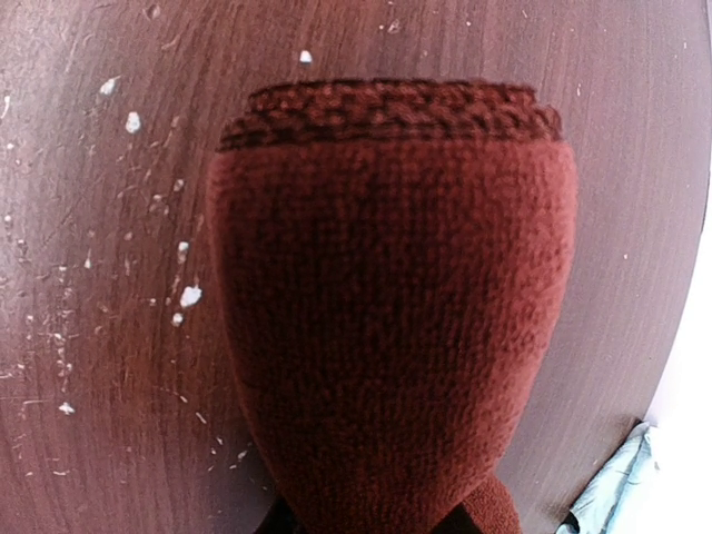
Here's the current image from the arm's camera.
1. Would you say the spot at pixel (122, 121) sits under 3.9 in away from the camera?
yes
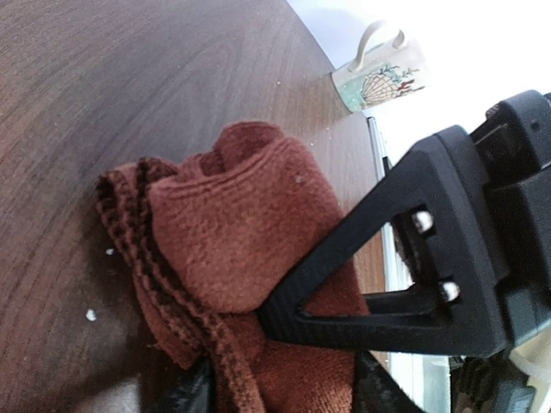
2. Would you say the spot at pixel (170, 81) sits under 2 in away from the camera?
no
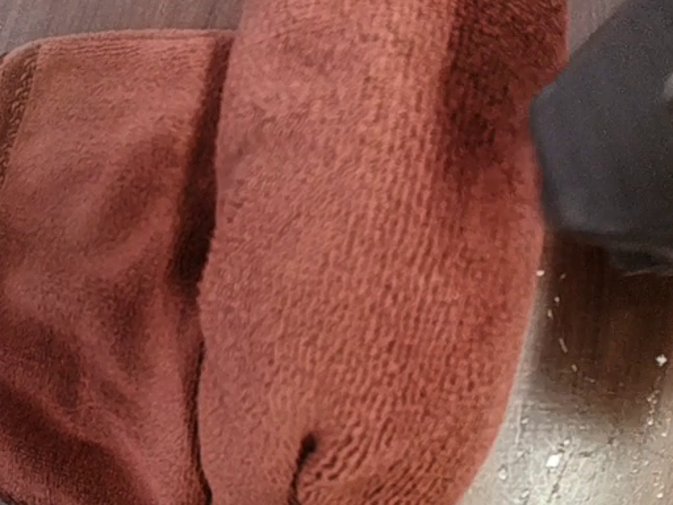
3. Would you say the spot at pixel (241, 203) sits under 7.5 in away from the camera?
yes
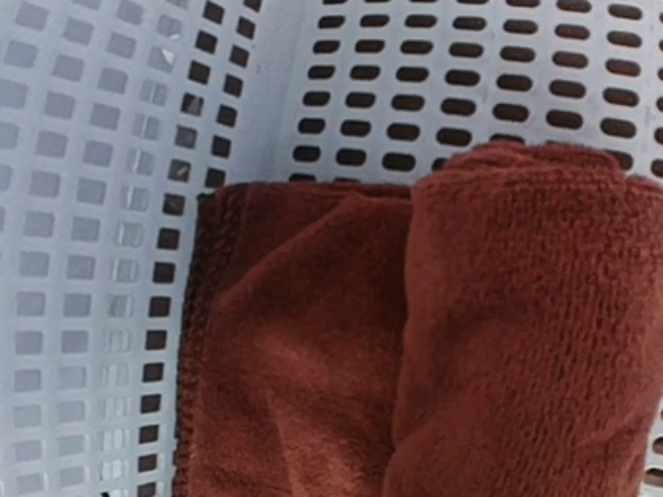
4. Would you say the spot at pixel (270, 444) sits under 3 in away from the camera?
no
